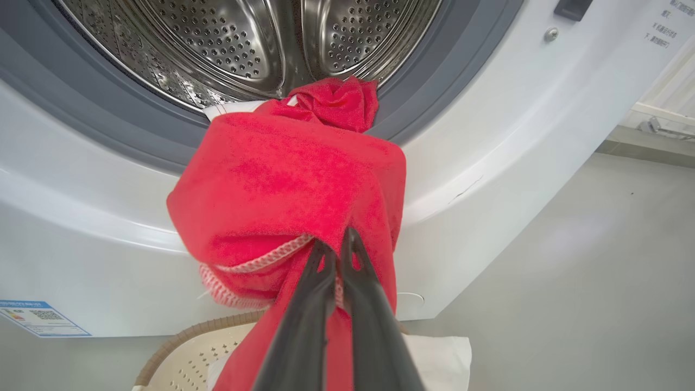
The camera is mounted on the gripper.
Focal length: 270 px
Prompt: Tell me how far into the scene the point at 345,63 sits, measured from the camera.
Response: 48.8 cm

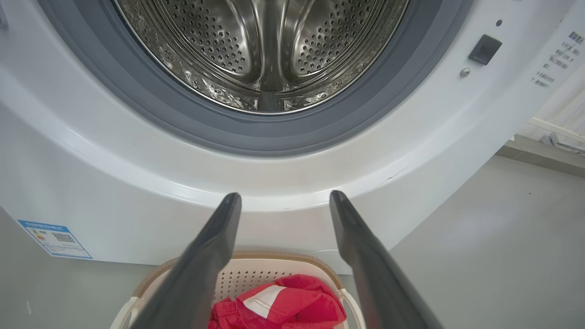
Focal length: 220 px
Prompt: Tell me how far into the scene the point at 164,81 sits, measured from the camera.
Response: 23.9 cm

